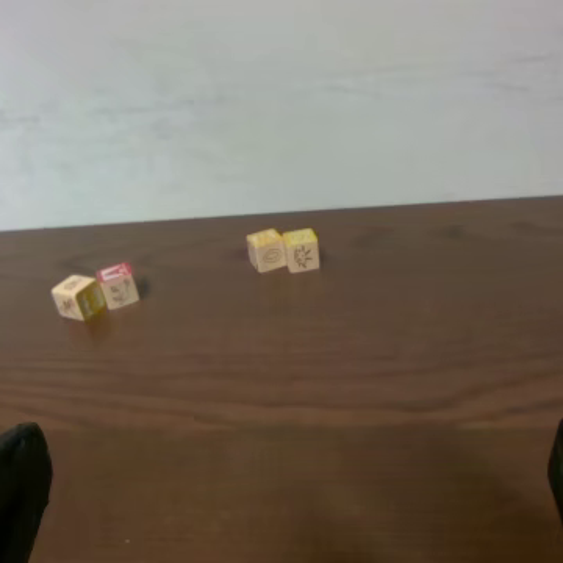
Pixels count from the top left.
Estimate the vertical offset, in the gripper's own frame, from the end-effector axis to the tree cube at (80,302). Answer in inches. down by 5.2
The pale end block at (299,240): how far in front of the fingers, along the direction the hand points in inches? 14.9
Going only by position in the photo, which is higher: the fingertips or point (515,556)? the fingertips
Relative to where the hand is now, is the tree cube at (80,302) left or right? left
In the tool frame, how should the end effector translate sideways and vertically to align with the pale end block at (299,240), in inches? right by 0.3; down by 3.7
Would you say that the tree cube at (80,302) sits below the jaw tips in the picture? no
